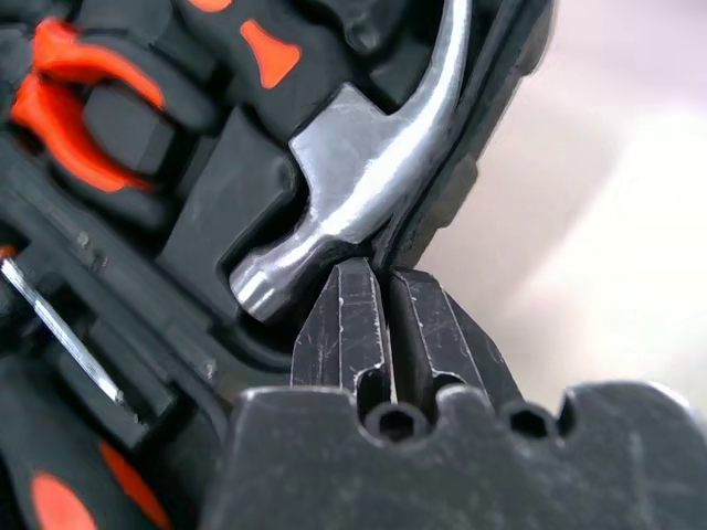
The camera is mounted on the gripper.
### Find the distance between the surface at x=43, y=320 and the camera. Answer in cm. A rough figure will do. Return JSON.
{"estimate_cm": 15}

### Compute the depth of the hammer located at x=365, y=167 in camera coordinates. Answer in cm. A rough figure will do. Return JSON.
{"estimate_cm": 11}

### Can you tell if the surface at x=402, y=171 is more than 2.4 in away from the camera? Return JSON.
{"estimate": true}

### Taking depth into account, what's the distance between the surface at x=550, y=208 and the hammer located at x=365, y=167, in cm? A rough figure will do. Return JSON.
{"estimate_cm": 9}

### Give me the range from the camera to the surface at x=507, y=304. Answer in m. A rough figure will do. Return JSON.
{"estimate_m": 0.15}

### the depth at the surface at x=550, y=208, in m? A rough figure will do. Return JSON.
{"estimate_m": 0.17}

